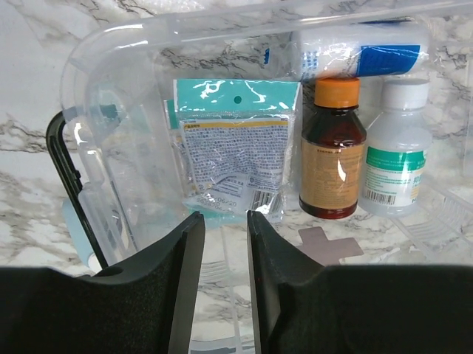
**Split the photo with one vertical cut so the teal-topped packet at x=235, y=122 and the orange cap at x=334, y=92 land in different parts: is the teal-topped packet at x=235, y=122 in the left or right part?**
Left

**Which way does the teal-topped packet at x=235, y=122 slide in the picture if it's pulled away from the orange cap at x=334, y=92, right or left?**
Left

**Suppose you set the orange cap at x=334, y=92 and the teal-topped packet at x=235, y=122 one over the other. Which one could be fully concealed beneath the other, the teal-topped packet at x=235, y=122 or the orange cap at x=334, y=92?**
The orange cap

